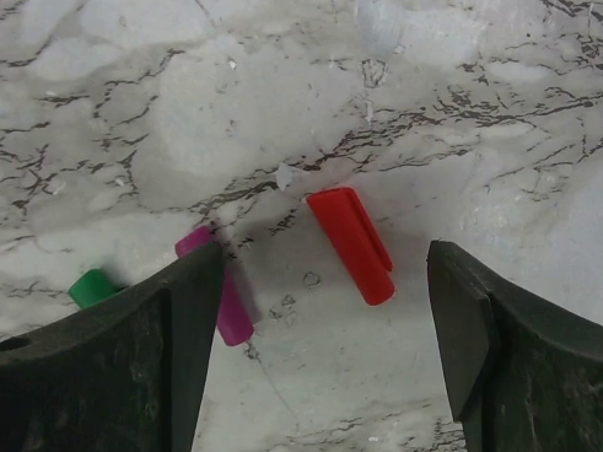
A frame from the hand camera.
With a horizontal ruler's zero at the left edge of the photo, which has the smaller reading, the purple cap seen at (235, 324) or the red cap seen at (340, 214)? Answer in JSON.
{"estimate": "the purple cap"}
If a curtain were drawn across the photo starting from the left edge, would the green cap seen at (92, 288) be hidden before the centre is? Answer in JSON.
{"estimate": "yes"}
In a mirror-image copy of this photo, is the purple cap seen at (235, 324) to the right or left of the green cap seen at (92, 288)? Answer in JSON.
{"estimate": "left"}
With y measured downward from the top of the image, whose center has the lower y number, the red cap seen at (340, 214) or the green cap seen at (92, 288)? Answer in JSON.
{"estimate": "the red cap"}
